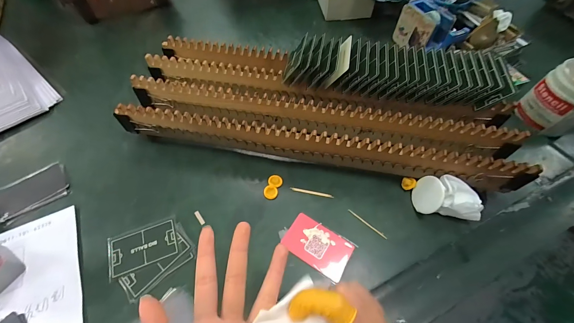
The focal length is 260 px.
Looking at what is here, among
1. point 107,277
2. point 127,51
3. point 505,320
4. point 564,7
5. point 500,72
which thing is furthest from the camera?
point 505,320

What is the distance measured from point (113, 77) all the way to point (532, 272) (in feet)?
4.961

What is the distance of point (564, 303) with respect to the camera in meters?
0.965

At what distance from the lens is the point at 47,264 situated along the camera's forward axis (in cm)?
32.6

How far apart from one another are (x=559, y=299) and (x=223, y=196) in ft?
4.465

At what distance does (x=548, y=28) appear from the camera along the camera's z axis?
2.006 ft

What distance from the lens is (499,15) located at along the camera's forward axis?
0.543 meters

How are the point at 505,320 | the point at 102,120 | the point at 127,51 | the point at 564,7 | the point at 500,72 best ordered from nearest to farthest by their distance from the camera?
the point at 500,72 → the point at 102,120 → the point at 127,51 → the point at 564,7 → the point at 505,320

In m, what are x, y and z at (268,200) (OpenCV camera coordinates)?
(-0.027, 0.057, 0.376)

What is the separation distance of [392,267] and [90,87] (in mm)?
606

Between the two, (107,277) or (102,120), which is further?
(102,120)

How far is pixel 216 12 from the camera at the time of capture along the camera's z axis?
65.1 centimetres

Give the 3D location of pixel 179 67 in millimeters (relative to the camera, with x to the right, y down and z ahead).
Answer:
(-180, -158, 431)

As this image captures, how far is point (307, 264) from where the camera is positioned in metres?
0.331

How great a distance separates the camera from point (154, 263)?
1.075 feet

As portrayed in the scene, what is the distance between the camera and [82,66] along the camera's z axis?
0.527m

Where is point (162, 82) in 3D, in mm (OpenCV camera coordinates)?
(-193, -122, 399)

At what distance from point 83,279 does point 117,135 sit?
22.6 centimetres

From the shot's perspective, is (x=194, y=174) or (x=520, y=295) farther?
(x=520, y=295)

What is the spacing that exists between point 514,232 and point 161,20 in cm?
83.8

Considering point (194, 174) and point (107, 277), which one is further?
point (194, 174)

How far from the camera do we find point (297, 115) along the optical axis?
0.392 metres

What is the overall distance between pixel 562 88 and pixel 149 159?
0.668 m
